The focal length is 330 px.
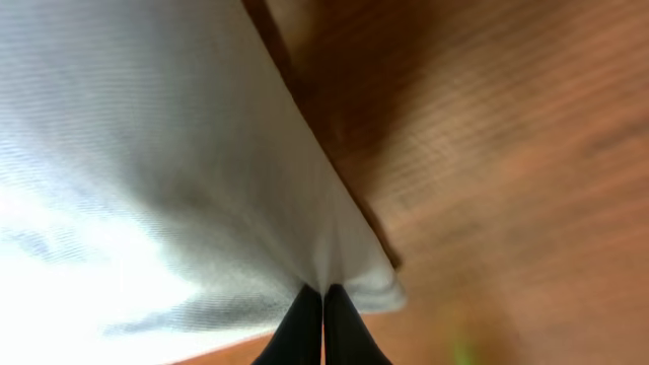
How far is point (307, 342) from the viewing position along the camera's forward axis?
0.201ft

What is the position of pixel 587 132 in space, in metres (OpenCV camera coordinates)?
(0.060, -0.011, 0.073)

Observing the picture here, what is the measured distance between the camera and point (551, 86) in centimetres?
6.7

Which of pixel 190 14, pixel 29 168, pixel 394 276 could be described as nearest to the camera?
pixel 190 14

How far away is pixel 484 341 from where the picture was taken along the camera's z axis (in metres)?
0.129

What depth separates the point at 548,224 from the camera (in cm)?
9.0

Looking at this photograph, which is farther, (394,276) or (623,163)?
(394,276)

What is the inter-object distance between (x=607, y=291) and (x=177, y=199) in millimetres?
138

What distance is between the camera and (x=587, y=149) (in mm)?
75

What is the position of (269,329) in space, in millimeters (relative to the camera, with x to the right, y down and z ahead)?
(-19, 54, 120)

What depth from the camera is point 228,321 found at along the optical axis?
11.9cm

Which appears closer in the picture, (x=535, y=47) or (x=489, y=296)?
(x=535, y=47)

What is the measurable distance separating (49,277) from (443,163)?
0.127 metres

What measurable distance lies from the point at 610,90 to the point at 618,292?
0.079 m

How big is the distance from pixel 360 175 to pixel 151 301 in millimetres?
89

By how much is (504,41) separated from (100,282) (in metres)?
0.132

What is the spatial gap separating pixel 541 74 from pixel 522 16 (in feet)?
0.042

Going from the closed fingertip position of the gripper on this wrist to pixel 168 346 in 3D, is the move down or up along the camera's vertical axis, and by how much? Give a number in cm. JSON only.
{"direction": "down", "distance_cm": 3.3}

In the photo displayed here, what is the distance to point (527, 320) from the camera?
4.71 inches

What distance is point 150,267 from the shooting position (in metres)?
0.103

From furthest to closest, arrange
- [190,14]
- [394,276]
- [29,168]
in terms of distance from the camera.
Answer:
[394,276]
[29,168]
[190,14]

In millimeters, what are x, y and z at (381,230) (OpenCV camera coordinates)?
(17, 14, 93)

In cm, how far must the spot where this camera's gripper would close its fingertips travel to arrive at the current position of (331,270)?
0.9

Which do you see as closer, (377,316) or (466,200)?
(466,200)

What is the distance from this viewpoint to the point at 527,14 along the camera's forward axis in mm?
59

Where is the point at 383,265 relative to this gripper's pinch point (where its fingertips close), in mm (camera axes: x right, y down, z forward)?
(19, -9, 5)

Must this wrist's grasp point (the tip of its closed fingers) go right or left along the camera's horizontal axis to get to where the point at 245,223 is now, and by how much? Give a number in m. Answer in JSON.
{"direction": "left", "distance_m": 0.021}
